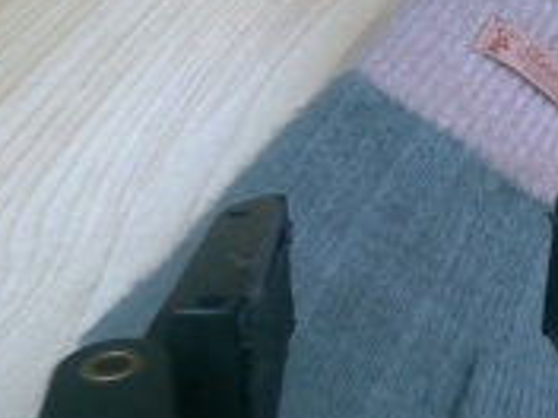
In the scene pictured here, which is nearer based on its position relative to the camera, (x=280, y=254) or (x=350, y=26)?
(x=280, y=254)

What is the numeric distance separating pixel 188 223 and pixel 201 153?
2.2 centimetres

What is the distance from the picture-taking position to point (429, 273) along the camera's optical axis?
182 millimetres

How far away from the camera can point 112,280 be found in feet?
0.63

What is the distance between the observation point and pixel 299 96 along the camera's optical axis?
215 millimetres

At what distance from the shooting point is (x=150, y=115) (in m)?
0.21

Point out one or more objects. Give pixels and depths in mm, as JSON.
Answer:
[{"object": "glove", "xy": [416, 134], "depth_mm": 195}]

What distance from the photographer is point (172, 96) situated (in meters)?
0.21

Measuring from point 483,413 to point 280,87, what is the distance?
0.11m

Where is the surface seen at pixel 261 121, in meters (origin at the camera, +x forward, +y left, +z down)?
(0.212, 0.004, -0.026)

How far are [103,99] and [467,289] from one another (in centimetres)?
12.0

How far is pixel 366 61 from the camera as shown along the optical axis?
20.7cm

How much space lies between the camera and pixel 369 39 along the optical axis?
0.732 feet

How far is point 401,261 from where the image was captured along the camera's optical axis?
0.603 ft

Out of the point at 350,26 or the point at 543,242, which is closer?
the point at 543,242

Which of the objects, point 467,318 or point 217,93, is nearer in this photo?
point 467,318

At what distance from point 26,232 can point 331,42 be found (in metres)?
0.11

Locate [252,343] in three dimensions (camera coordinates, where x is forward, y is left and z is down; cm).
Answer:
(8.0, 0.3, 1.6)
